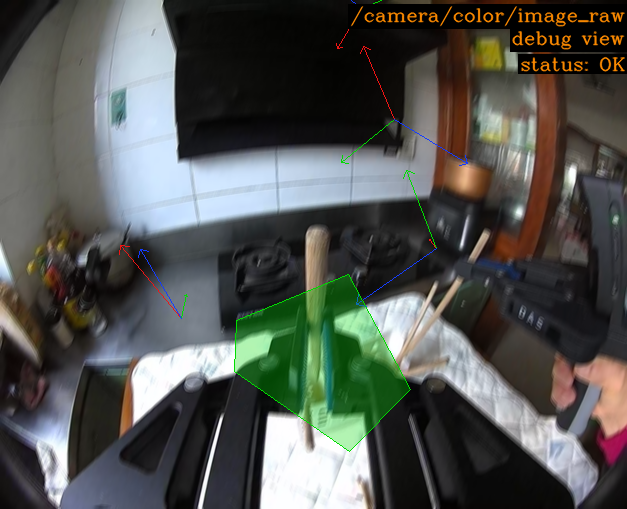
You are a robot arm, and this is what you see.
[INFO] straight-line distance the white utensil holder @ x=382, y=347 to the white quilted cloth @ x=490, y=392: 28.2 centimeters
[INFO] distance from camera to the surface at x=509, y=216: 85.8 centimeters
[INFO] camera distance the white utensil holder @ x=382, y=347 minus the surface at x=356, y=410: 28.3 centimeters
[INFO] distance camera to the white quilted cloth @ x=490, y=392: 33.2 centimeters
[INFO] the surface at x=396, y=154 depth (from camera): 103.8 centimeters
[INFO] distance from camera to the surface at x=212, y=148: 71.1 centimeters
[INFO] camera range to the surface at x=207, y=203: 85.3 centimeters
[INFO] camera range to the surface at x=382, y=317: 55.9 centimeters
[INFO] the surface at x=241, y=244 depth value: 94.9 centimeters
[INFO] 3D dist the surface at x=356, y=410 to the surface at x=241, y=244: 94.3 centimeters
